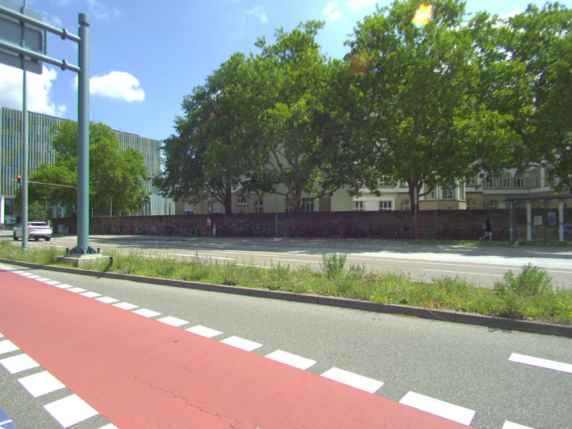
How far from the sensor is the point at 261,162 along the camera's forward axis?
29.5 meters

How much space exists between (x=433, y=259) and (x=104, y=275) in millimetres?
13227

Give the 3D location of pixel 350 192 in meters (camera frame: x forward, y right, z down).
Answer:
(37.54, 6.60, -2.15)

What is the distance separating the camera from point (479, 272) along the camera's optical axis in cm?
1101

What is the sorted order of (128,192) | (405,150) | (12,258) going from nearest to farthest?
(12,258) < (405,150) < (128,192)

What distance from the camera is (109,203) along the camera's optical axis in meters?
49.4

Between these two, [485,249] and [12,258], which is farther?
[485,249]

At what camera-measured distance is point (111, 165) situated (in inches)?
1819

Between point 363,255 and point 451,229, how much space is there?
12700mm

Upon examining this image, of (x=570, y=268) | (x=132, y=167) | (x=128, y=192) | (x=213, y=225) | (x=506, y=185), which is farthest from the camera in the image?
(x=506, y=185)

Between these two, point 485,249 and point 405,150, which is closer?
point 485,249

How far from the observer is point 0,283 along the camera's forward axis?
8.03 metres

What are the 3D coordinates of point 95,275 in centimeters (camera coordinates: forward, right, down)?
(872, -480, 151)

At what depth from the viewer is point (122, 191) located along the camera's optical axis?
50.1m

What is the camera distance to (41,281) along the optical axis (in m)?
8.25

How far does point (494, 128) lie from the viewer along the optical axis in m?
22.0

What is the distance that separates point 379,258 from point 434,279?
7985 mm

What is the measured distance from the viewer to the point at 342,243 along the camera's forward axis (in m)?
24.8

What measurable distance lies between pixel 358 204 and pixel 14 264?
169 ft

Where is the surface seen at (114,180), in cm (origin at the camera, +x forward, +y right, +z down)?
(4751, -2347, -451)

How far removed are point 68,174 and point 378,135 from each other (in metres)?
38.4

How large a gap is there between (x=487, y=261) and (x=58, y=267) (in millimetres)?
15578

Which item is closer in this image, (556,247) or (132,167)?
(556,247)
